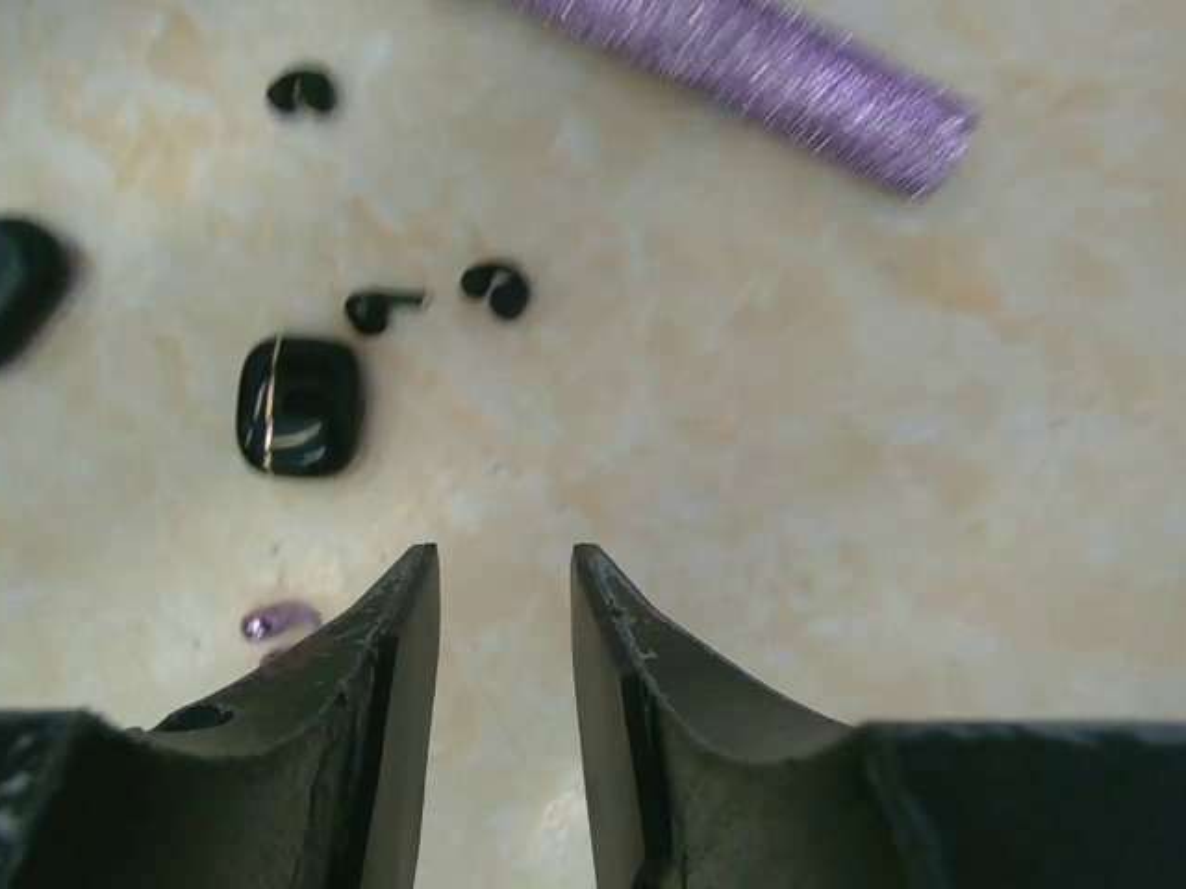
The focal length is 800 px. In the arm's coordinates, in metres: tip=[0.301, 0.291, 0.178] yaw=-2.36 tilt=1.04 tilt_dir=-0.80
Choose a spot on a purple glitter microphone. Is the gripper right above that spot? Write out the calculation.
Purple glitter microphone: pixel (747, 50)
Spot straight below the gripper: (500, 573)
Offset right in the picture ≈ 0.086 m
Offset up in the picture ≈ 0.184 m
Picture right, in the arm's axes = (cos(yaw), sin(yaw)) = (cos(-2.36), sin(-2.36)) = (-0.710, -0.704)
Picture up, in the arm's axes = (-sin(yaw), cos(yaw)) = (0.704, -0.710)
Move = offset right * picture right + offset up * picture up = 0.086 * (-0.710, -0.704) + 0.184 * (0.704, -0.710) = (0.068, -0.191) m
Target = tip + move = (0.301, 0.291) + (0.068, -0.191) = (0.369, 0.100) m
Distance to move = sqrt(0.068^2 + (-0.191)^2) = 0.203 m
Lined up (within 0.02 m)? 0.203 >= 0.02, so no
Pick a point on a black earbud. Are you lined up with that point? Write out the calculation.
Black earbud: pixel (495, 282)
Spot straight below the gripper: (500, 573)
Offset right in the picture ≈ -0.003 m
Offset up in the picture ≈ 0.110 m
Picture right, in the arm's axes = (cos(yaw), sin(yaw)) = (cos(-2.36), sin(-2.36)) = (-0.710, -0.704)
Picture up, in the arm's axes = (-sin(yaw), cos(yaw)) = (0.704, -0.710)
Move = offset right * picture right + offset up * picture up = -0.003 * (-0.710, -0.704) + 0.110 * (0.704, -0.710) = (0.080, -0.076) m
Target = tip + move = (0.301, 0.291) + (0.080, -0.076) = (0.381, 0.215) m
Distance to move = sqrt(0.080^2 + (-0.076)^2) = 0.110 m
Lined up (within 0.02 m)? 0.110 >= 0.02, so no
